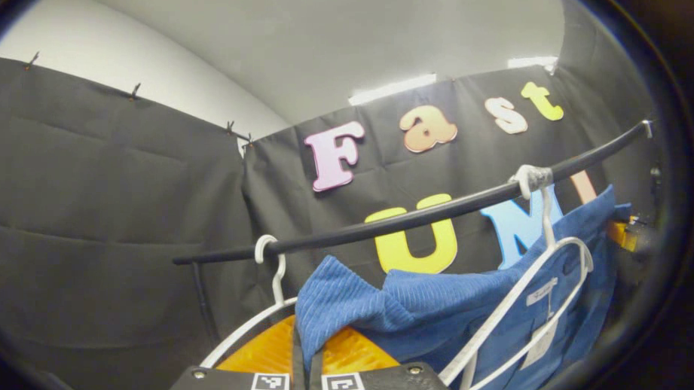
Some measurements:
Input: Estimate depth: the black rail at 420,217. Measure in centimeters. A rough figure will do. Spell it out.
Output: Twenty-two centimetres
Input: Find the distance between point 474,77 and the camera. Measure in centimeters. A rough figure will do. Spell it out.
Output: Ninety-nine centimetres
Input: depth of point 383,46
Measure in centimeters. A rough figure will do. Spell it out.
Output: Two hundred centimetres
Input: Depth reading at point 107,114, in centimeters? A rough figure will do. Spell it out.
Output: Fifty centimetres
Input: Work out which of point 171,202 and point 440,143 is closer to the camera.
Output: Point 171,202
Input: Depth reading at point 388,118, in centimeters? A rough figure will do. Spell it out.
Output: One hundred eight centimetres
